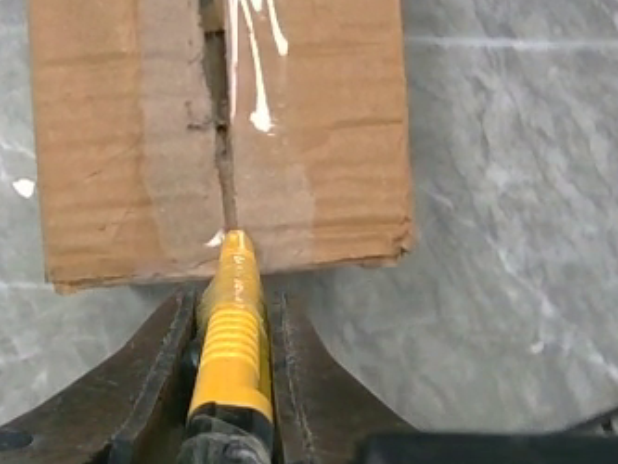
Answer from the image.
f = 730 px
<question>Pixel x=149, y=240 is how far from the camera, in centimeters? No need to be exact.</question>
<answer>It's 21 centimeters away.</answer>
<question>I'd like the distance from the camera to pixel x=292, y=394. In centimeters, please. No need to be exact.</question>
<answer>It's roughly 9 centimeters from the lens.</answer>
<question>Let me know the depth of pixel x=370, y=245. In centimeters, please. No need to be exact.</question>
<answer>The camera is 22 centimeters from pixel x=370, y=245.</answer>
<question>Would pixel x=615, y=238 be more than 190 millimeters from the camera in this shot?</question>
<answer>yes</answer>
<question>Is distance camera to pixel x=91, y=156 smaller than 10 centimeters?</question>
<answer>no</answer>
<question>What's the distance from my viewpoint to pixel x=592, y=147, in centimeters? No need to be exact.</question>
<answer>Around 39 centimeters.</answer>
